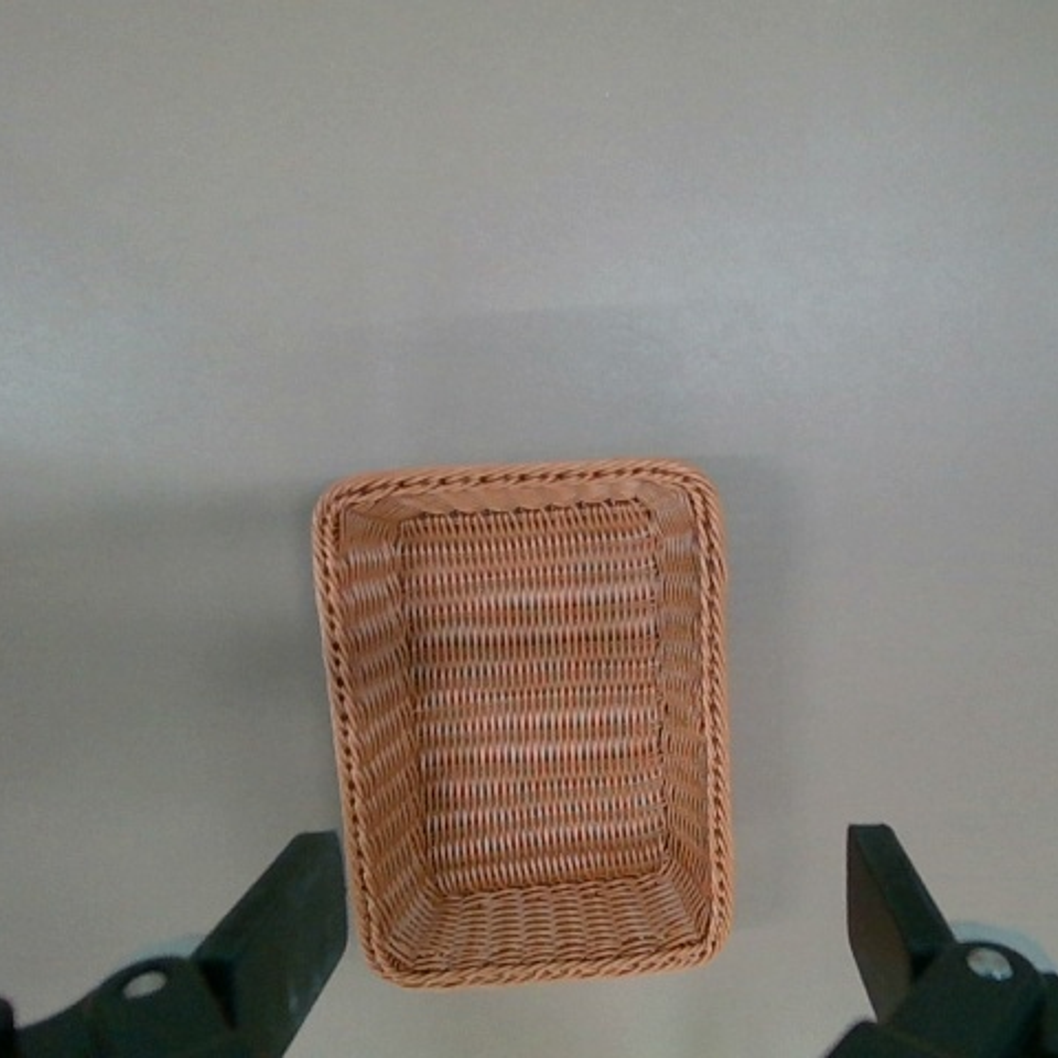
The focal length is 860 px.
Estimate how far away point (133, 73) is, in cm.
50.5
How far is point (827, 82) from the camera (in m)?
0.52
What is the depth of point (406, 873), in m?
0.57
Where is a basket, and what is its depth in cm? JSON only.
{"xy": [523, 616], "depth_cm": 57.1}
